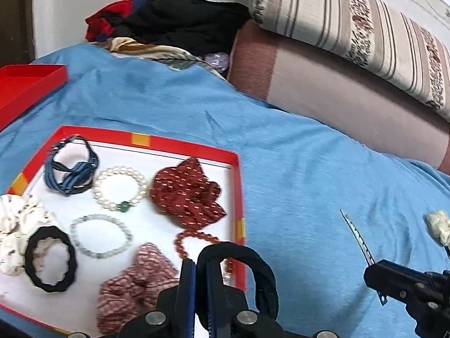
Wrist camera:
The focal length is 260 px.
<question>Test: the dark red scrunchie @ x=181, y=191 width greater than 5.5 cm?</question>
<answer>Yes.</answer>
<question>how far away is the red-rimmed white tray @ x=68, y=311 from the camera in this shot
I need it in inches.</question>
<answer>7.4 in.</answer>
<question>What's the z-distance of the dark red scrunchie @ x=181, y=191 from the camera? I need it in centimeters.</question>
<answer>26.4 cm.</answer>
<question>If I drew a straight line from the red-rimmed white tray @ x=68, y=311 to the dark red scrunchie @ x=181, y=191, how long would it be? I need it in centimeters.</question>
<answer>16.3 cm.</answer>
